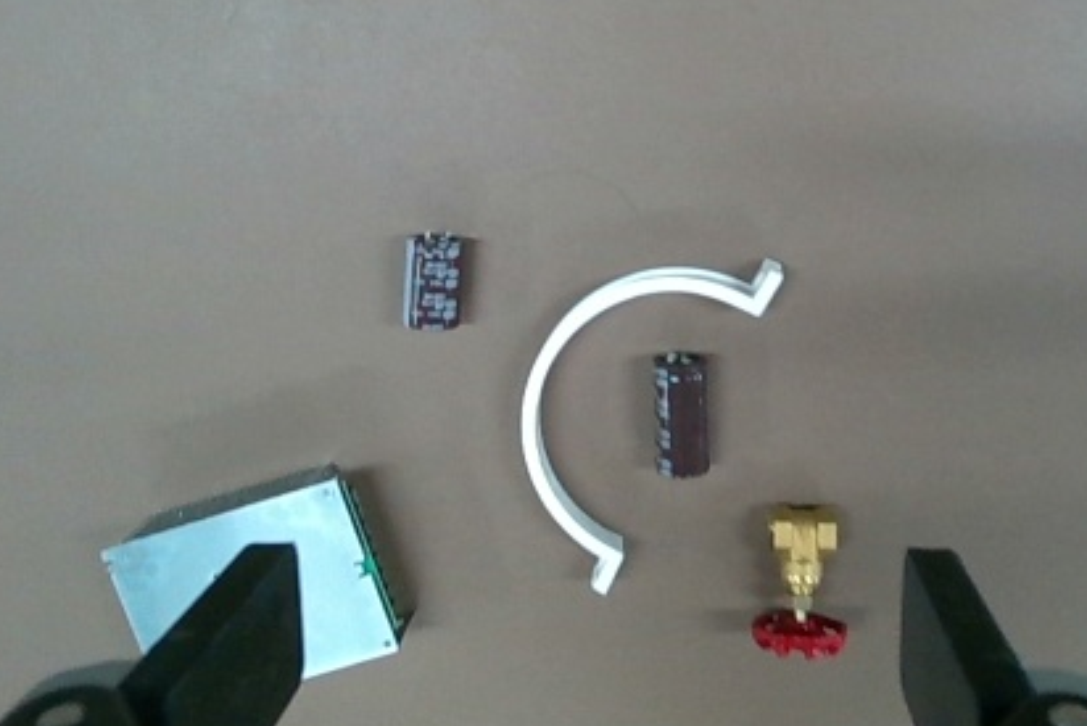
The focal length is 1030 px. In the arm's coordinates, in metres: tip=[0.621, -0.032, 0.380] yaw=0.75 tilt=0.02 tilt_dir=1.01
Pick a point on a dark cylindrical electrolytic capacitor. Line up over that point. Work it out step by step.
Dark cylindrical electrolytic capacitor: at (684, 407)
Spot straight below the gripper: (630, 280)
Gap right in the picture ≈ 0.026 m
Gap up in the picture ≈ -0.067 m
Picture right, in the arm's axes = (cos(yaw), sin(yaw)) = (cos(0.75), sin(0.75)) = (0.732, 0.682)
Picture up, in the arm's axes = (-sin(yaw), cos(yaw)) = (-0.682, 0.732)
Move = gap right × picture right + gap up × picture up = 0.026 × (0.732, 0.682) + (-0.067) × (-0.682, 0.732) = (0.065, -0.031) m
Target = tip + move = (0.621, -0.032) + (0.065, -0.031) = (0.686, -0.063) m
Length of the move = √(0.065² + (-0.031)²) = 0.072 m
Lined up before the move (within 0.02 m)? 0.072 ≥ 0.02, so no
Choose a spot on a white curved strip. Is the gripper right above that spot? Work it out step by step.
White curved strip: at (531, 421)
Spot straight below the gripper: (630, 280)
Gap right in the picture ≈ -0.053 m
Gap up in the picture ≈ -0.073 m
Picture right, in the arm's axes = (cos(yaw), sin(yaw)) = (cos(0.75), sin(0.75)) = (0.732, 0.682)
Picture up, in the arm's axes = (-sin(yaw), cos(yaw)) = (-0.682, 0.732)
Move = gap right × picture right + gap up × picture up = -0.053 × (0.732, 0.682) + (-0.073) × (-0.682, 0.732) = (0.011, -0.090) m
Target = tip + move = (0.621, -0.032) + (0.011, -0.090) = (0.632, -0.122) m
Length of the move = √(0.011² + (-0.090)²) = 0.091 m
Lined up (within 0.02 m)? 0.091 ≥ 0.02, so no
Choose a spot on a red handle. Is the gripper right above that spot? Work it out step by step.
Red handle: at (800, 637)
Spot straight below the gripper: (630, 280)
Gap right in the picture ≈ 0.085 m
Gap up in the picture ≈ -0.191 m
Picture right, in the arm's axes = (cos(yaw), sin(yaw)) = (cos(0.75), sin(0.75)) = (0.732, 0.682)
Picture up, in the arm's axes = (-sin(yaw), cos(yaw)) = (-0.682, 0.732)
Move = gap right × picture right + gap up × picture up = 0.085 × (0.732, 0.682) + (-0.191) × (-0.682, 0.732) = (0.192, -0.082) m
Target = tip + move = (0.621, -0.032) + (0.192, -0.082) = (0.813, -0.114) m
Length of the move = √(0.192² + (-0.082)²) = 0.209 m
Lined up (within 0.02 m)? 0.209 ≥ 0.02, so no
